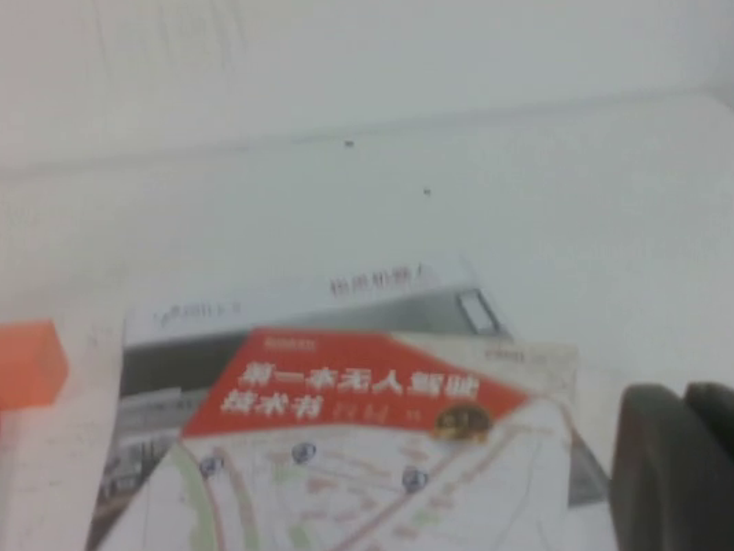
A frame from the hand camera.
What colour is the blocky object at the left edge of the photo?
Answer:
It is orange-red.
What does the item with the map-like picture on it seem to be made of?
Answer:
It seems to be made of paper, like a book with a printed cover.
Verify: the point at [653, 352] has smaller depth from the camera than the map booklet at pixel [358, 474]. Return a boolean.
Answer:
False
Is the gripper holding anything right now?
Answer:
No, the dark gripper part at the lower right doesn't appear to be holding anything.
